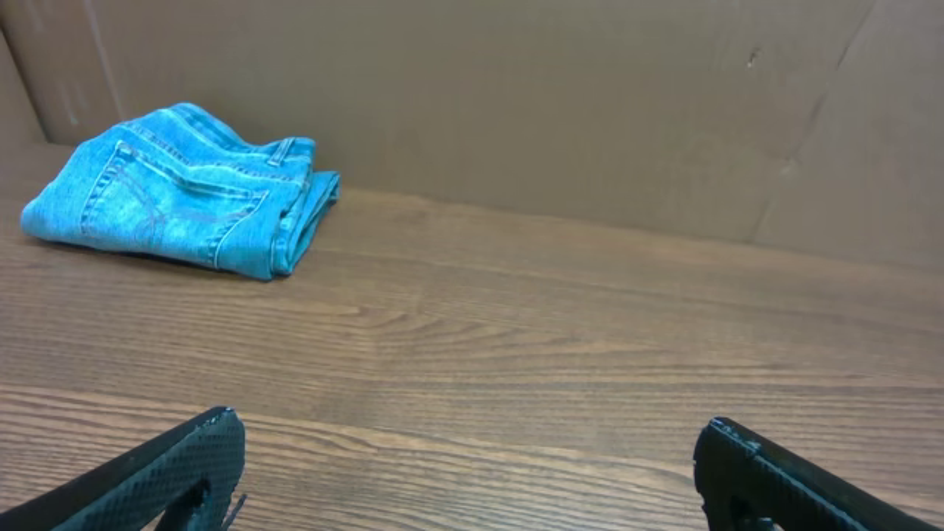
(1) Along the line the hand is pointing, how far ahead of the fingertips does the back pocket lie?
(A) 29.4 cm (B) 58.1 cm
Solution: A
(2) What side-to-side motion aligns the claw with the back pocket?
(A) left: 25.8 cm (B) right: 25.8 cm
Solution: A
